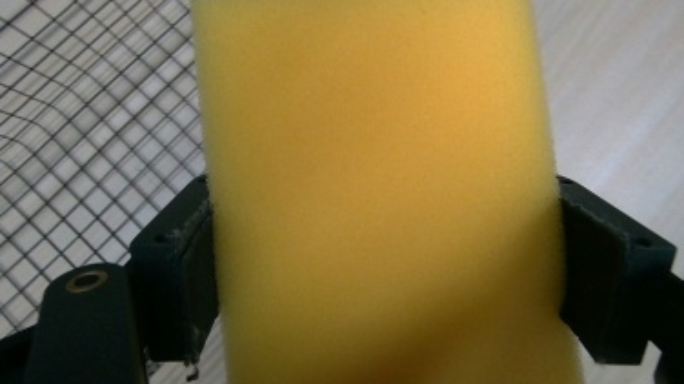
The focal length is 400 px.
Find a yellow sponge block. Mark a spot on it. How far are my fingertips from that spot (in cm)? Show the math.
Where the fingertips would meet: at (377, 192), depth ≈ 11.4 cm
Yellow sponge block: at (373, 113), depth ≈ 7.3 cm
Forward = object depth - fingertip depth = 7.3 - 11.4 = -4.1 cm
Right of the fingertips ≈ -0.4 cm
Down from the fingertips ≈ -1.7 cm
Distance = sqrt(forward^2 + right^2 + down^2) = sqrt((-4.1)^2 + (-0.4)^2 + (-1.7)^2) = 4.5 cm
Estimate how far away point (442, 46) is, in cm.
7.3
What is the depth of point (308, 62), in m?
0.072
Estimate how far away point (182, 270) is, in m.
0.066
